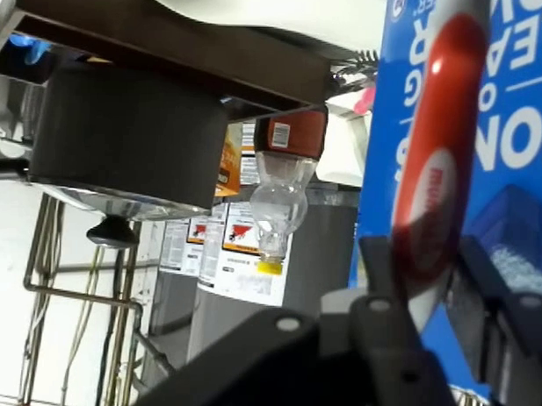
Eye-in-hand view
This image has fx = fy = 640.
depth margin the spot at pixel (33, 359) over the spot at pixel (499, 281) (inches): 79.3
the spot at pixel (208, 281) depth (inches): 53.0
the spot at pixel (280, 203) depth from viewpoint (inches): 36.4
the spot at pixel (462, 0) or the spot at pixel (58, 222) in front: spot at pixel (462, 0)
